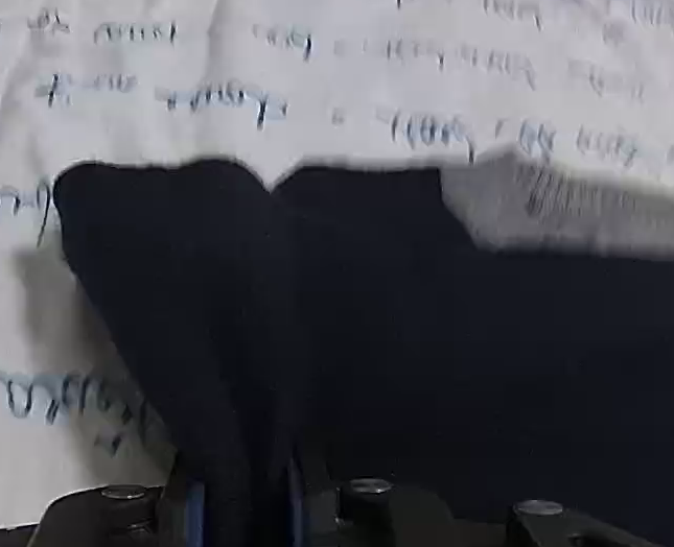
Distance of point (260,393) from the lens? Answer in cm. 15.3 cm.
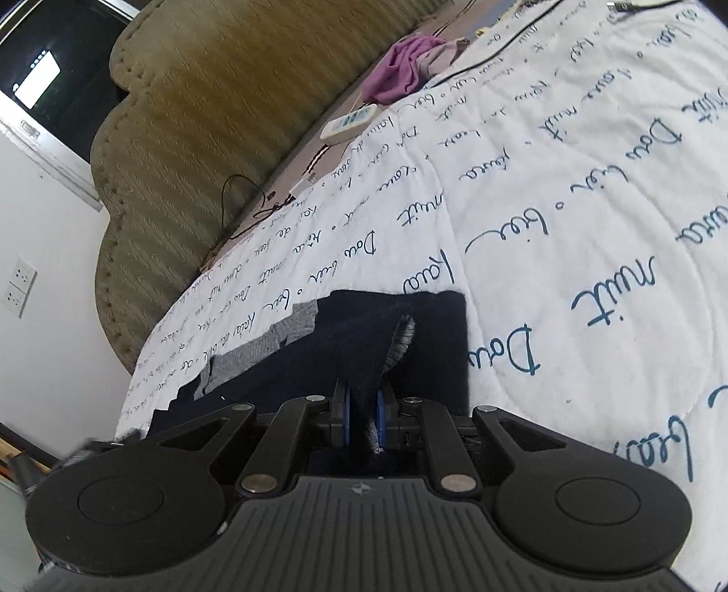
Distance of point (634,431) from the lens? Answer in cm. 8.1 cm.
